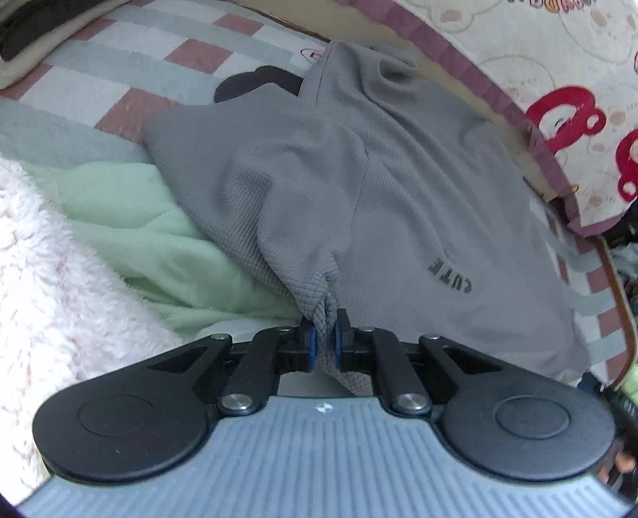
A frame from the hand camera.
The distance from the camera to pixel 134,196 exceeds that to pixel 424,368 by 9.0cm.
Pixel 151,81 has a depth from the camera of 26.1cm.
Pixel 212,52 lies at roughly 31.9cm from the camera.
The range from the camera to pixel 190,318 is 17.2cm.
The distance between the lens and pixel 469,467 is 4.2cm.
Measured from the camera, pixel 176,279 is 17.2cm away.
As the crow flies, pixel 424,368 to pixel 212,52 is 42.8cm.
